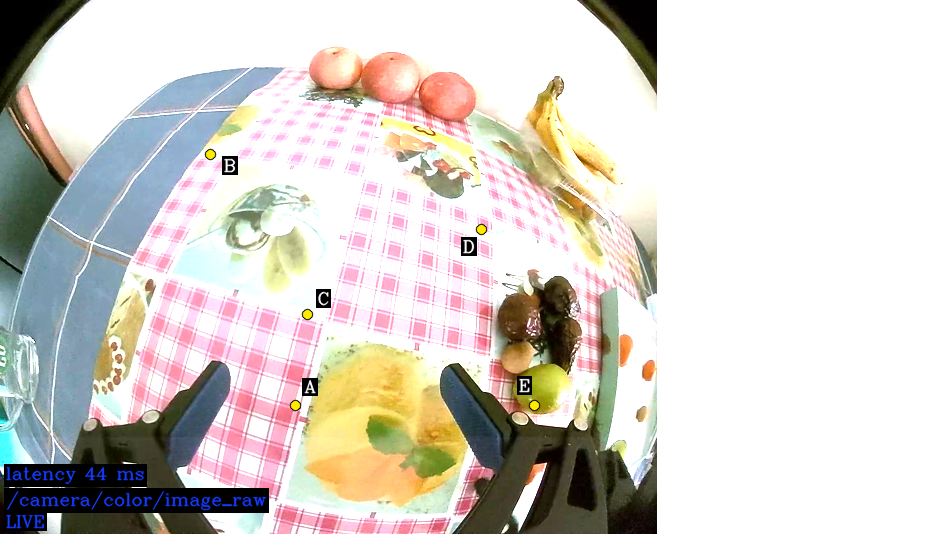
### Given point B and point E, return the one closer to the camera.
point E

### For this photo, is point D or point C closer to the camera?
point C

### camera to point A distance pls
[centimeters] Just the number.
13.7

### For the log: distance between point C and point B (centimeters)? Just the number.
19.1

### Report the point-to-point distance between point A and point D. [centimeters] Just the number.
19.9

